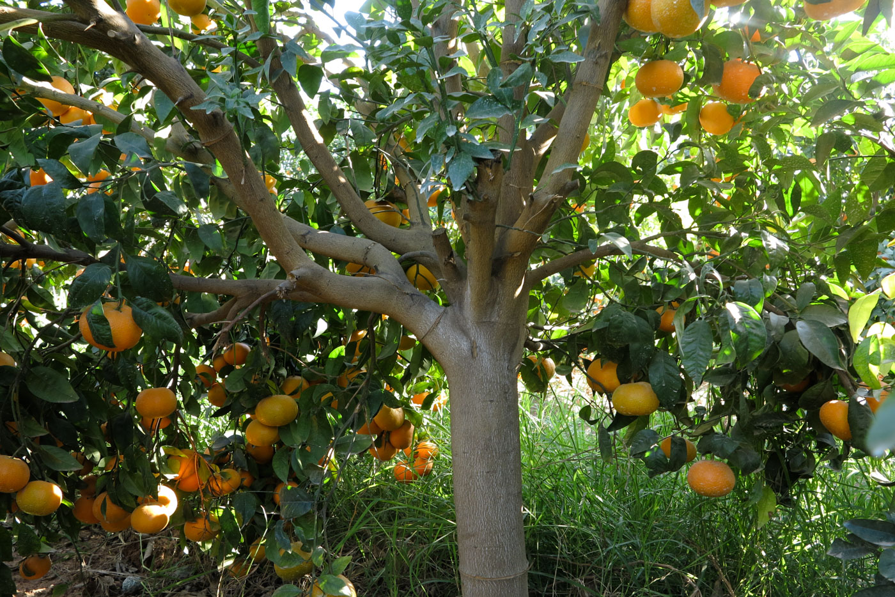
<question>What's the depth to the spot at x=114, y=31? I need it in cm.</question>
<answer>Estimated at 96.9 centimetres.</answer>
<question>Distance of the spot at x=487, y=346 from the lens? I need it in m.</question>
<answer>Maybe 1.317 metres.</answer>
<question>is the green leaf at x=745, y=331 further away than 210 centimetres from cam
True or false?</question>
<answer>False</answer>
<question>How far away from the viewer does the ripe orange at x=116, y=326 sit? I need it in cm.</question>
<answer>Estimated at 107.6 centimetres.</answer>
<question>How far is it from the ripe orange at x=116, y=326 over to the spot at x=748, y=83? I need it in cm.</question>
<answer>89.9 centimetres</answer>
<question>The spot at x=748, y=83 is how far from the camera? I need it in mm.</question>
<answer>The depth is 1294 millimetres.</answer>
